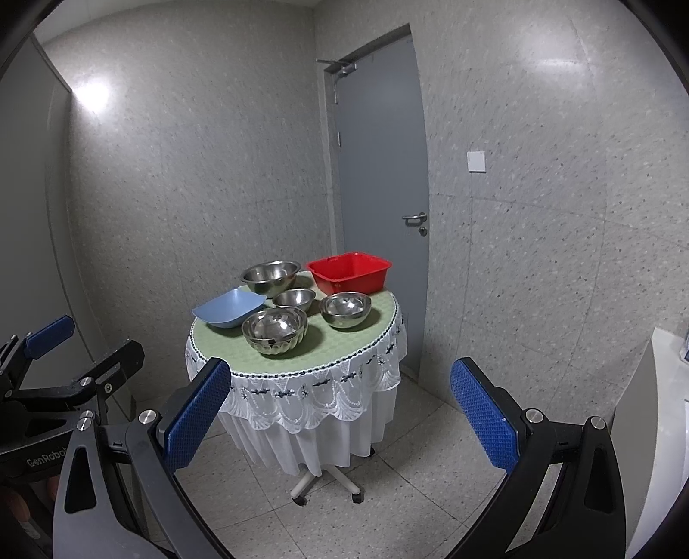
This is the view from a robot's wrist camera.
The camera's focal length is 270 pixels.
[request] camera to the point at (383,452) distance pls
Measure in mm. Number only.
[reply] 1220
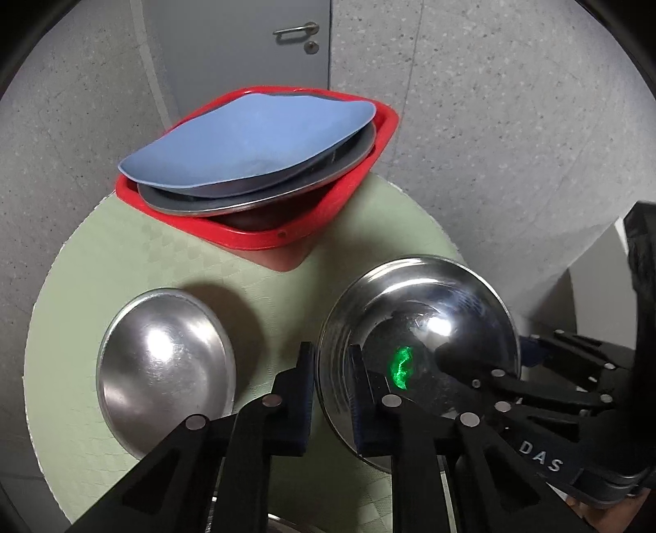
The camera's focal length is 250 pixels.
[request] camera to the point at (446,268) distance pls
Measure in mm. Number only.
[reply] 136
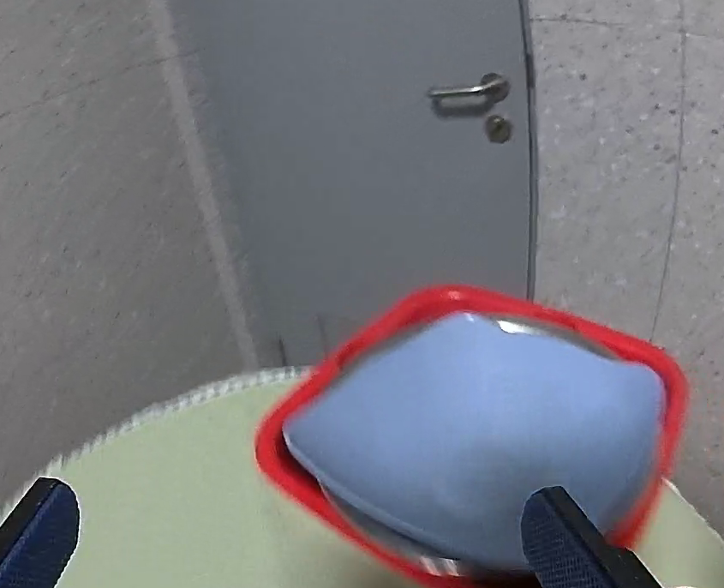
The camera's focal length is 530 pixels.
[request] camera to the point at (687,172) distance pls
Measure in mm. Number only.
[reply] 677
